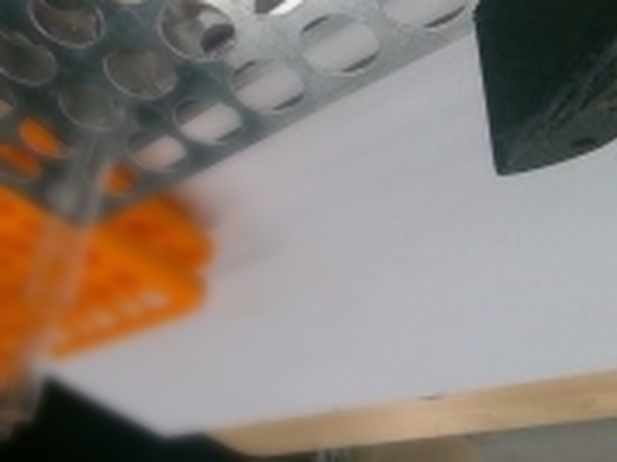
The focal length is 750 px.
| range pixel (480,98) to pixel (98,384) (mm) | 428 |
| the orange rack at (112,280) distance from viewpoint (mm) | 346 |
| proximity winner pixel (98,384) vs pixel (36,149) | pixel (36,149) |
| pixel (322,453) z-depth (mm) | 1793 |
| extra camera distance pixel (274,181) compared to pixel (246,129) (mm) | 139 |
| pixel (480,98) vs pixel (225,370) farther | pixel (225,370) |
